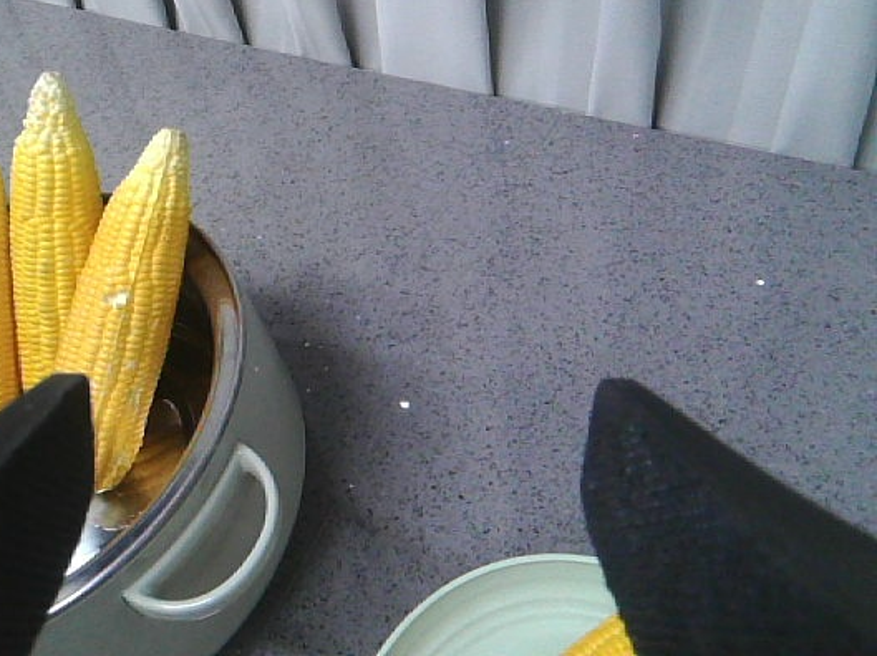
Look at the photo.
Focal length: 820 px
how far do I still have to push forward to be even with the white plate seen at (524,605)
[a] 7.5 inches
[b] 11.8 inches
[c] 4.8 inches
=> [a] 7.5 inches
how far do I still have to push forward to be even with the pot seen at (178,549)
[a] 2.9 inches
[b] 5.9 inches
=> [b] 5.9 inches
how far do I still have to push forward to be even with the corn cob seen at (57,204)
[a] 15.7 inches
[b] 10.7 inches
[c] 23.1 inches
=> [b] 10.7 inches
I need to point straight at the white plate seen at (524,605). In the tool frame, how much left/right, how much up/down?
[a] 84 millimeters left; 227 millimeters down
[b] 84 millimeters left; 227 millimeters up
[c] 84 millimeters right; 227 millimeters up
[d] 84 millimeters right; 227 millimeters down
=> [d] 84 millimeters right; 227 millimeters down
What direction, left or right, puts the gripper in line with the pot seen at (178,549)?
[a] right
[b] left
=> [b] left
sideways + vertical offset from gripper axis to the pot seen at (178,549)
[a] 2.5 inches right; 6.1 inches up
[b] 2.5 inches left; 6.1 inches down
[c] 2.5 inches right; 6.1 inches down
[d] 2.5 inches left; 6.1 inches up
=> [b] 2.5 inches left; 6.1 inches down
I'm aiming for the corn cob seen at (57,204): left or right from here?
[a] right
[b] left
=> [b] left
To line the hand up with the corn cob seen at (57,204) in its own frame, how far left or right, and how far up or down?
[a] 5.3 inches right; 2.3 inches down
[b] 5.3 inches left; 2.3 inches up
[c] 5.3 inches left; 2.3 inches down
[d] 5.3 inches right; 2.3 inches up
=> [c] 5.3 inches left; 2.3 inches down
